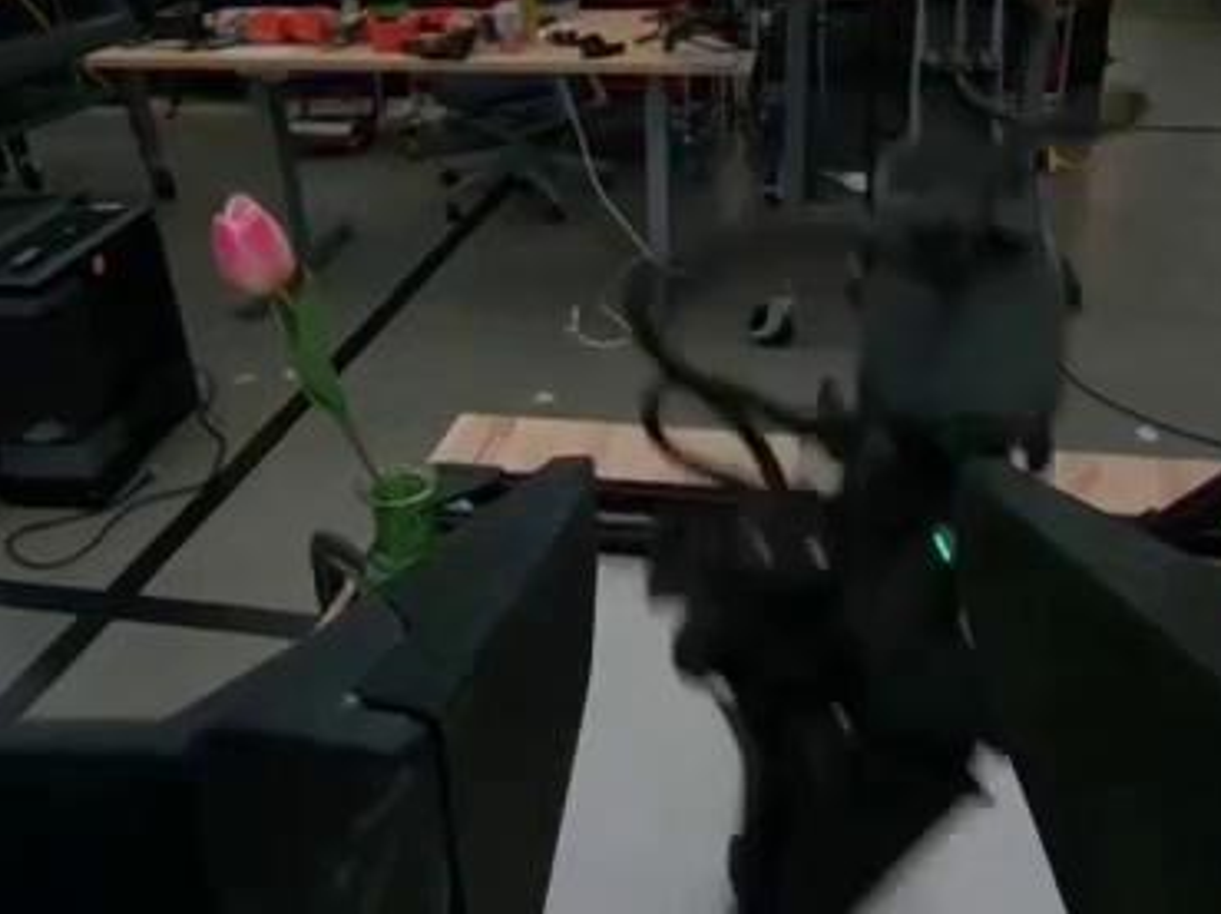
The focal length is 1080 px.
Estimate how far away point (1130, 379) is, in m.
2.757
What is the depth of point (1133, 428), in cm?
254.1
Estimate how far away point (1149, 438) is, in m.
2.506
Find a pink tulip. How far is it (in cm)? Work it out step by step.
Pixel: (256, 256)
Edge pixels: (215, 215), (287, 287)
Apparent size = √((287 - 215)² + (287 - 215)²) = 102 px
True size ≈ 4.8 cm
Depth = focal length × true size / apparent size = 1080 × 4.8 / 102 = 50.8 cm
